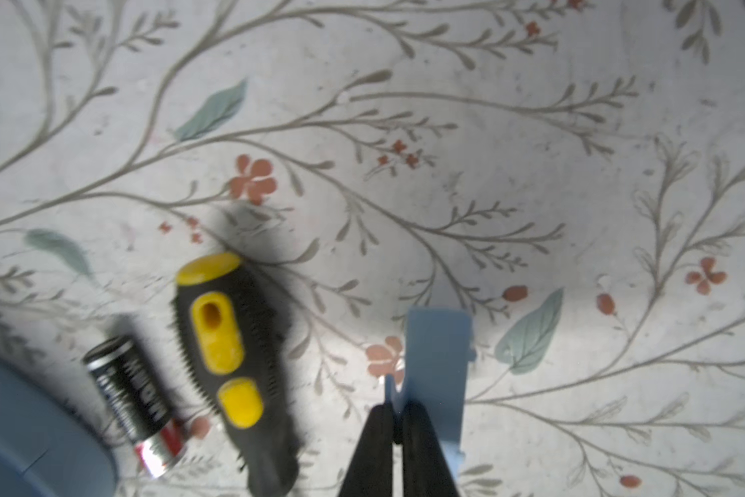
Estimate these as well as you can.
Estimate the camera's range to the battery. 12 cm
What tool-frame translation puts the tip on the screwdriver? 5 cm left; 1 cm up; 1 cm forward
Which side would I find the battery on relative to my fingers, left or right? Left
